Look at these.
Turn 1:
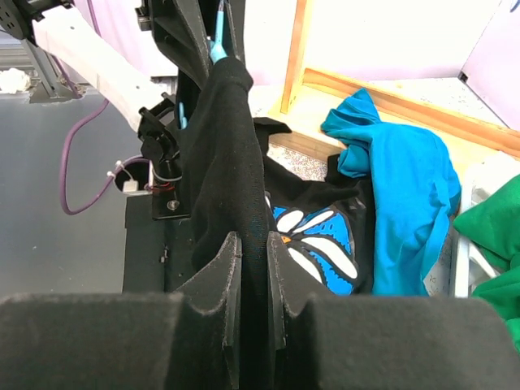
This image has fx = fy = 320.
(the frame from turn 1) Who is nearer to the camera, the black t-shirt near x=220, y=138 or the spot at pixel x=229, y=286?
The spot at pixel x=229, y=286.
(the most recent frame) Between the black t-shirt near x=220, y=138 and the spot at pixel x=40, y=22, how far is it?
43.3cm.
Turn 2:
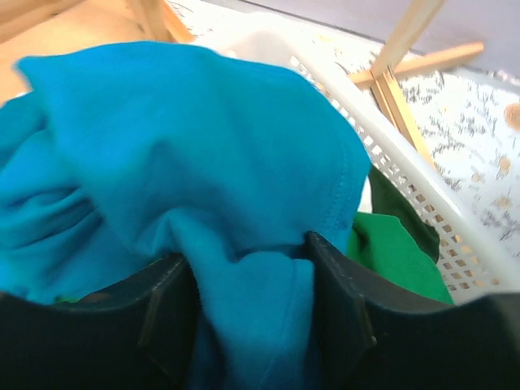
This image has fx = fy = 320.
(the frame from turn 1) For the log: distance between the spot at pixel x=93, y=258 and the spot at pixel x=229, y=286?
46.0cm.
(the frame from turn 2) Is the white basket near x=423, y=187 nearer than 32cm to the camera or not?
Yep.
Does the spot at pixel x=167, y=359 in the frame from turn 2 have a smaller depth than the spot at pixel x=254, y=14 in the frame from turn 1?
Yep.
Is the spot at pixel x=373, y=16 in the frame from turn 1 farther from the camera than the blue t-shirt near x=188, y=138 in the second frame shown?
Yep.
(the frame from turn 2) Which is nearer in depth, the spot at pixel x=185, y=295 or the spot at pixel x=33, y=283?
The spot at pixel x=185, y=295.
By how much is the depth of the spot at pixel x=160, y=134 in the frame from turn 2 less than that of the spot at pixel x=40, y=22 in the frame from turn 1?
32.7cm.
